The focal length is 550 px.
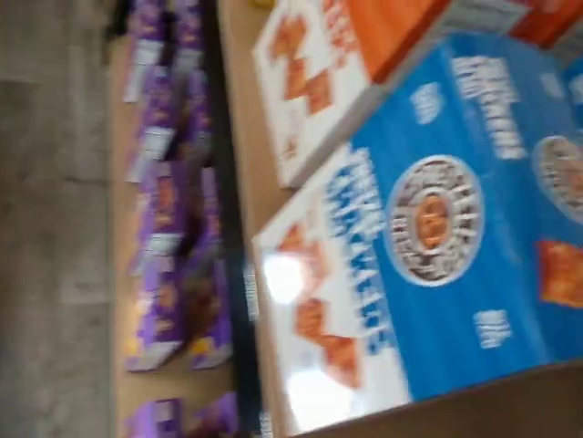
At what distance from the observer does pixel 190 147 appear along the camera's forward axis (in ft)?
3.462

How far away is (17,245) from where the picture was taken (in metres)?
1.047

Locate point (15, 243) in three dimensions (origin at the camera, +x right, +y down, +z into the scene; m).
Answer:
(-0.536, 0.027, 1.047)

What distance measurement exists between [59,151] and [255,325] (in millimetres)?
936

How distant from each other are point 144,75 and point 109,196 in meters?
0.263

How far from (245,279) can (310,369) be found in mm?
111

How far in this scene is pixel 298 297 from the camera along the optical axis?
345 millimetres

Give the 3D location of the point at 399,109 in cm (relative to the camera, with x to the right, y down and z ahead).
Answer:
(4.9, -5.8, 26.9)

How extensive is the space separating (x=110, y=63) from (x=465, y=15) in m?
1.194

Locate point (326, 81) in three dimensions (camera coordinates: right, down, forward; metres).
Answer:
(0.019, -0.102, 0.383)

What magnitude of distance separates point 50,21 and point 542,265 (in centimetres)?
140.1

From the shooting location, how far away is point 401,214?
261 mm

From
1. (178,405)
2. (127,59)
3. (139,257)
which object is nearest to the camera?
(178,405)

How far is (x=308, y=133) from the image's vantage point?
40.6cm

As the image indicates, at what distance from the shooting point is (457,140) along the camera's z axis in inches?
9.20

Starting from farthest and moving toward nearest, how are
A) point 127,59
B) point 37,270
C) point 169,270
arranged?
point 127,59 > point 37,270 > point 169,270

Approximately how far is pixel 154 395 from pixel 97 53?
83.0 centimetres

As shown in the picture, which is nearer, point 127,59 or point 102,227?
point 102,227

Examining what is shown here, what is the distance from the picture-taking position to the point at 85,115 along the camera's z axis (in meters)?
1.236

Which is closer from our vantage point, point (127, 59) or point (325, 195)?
point (325, 195)

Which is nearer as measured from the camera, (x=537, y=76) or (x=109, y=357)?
(x=537, y=76)

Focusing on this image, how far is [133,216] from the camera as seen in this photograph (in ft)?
3.378

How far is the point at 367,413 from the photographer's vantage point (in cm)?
28.1
